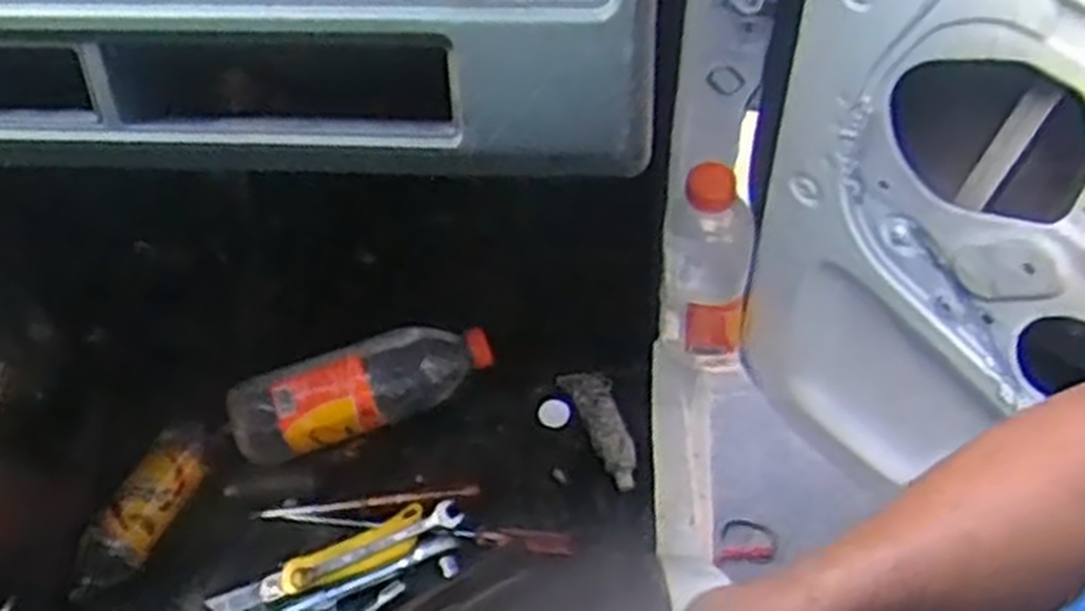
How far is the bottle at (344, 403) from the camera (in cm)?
99.3
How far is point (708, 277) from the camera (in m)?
0.874
